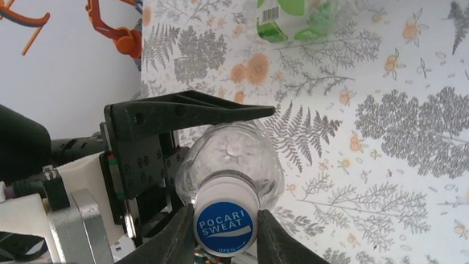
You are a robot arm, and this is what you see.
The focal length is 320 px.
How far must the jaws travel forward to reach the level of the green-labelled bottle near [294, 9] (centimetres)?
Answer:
29.7 centimetres.
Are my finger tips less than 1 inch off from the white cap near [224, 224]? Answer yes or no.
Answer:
Yes.
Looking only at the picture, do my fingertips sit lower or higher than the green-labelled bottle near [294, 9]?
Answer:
Lower.
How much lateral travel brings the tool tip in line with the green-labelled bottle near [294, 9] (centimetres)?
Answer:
Right: 7.3 centimetres.
